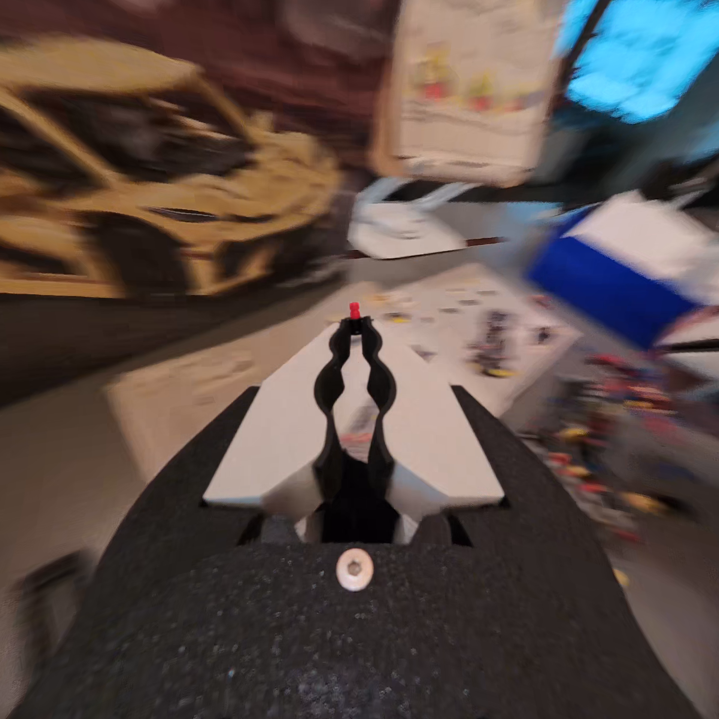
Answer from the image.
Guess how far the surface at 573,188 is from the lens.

about 4885 millimeters

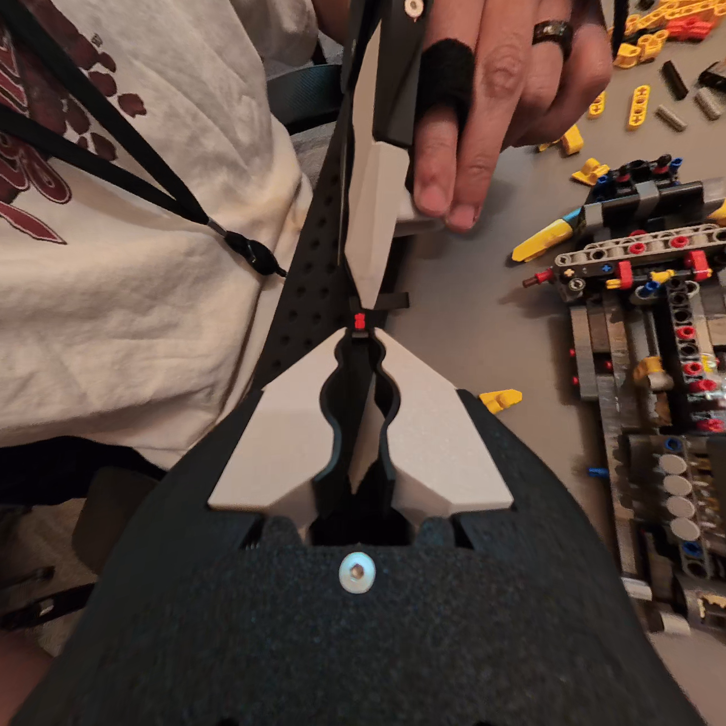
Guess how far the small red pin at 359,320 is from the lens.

about 145 millimeters

